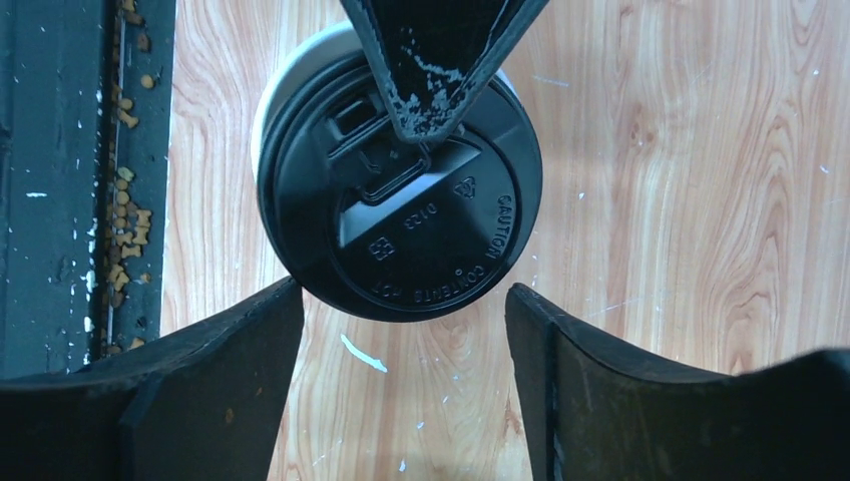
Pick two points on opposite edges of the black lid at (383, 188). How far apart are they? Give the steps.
Actual size ≈ 8.2 cm
Edge pixels: (259, 165), (534, 218)
Size in the image = √((534 − 259)² + (218 − 165)²) = 280 px
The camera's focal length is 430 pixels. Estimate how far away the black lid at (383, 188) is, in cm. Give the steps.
Distance from the camera = focal length × actual size ÷ size in the image = 430 × 8.2 ÷ 280 = 12.6 cm
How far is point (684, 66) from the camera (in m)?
0.269
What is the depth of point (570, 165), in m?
0.261
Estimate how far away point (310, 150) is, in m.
0.118
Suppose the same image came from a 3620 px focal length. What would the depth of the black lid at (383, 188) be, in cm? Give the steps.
Distance from the camera = focal length × actual size ÷ size in the image = 3620 × 8.2 ÷ 280 = 106.0 cm
